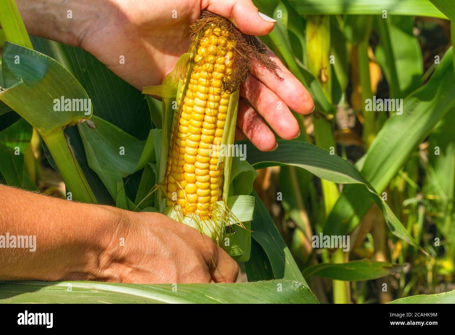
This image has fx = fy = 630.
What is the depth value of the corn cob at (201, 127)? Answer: ~496 mm
